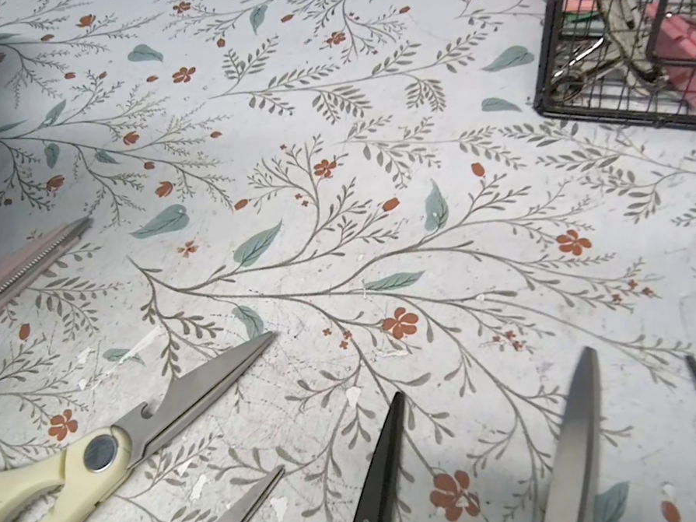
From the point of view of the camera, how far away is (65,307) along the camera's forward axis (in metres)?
0.284

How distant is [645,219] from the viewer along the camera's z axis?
9.92 inches

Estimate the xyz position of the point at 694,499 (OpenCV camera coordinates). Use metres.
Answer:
(0.127, 0.082, 0.180)

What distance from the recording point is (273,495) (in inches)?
8.20

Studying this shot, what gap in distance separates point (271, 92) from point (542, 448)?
0.865 ft

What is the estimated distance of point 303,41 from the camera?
38.2 centimetres

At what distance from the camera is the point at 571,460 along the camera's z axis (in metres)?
0.191

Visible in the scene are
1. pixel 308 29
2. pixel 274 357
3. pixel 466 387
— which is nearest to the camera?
pixel 466 387

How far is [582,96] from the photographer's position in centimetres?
30.0

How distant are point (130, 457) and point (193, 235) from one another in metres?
0.119

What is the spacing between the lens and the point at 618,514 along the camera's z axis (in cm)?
18.2

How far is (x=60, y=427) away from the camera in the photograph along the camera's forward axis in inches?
9.62

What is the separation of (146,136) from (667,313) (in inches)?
12.36

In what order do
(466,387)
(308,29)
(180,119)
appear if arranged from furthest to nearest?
(308,29), (180,119), (466,387)

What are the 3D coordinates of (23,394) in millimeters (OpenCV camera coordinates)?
(-161, 63, 258)

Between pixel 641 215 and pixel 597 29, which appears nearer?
pixel 641 215

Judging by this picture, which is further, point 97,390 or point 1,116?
point 1,116

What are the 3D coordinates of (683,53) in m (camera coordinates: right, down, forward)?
(0.163, -0.092, 0.261)

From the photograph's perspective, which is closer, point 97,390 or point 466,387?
point 466,387

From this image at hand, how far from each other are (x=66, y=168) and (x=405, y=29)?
23.8 cm

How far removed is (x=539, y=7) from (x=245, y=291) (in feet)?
0.854

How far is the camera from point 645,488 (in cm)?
18.5

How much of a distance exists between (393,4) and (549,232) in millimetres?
212
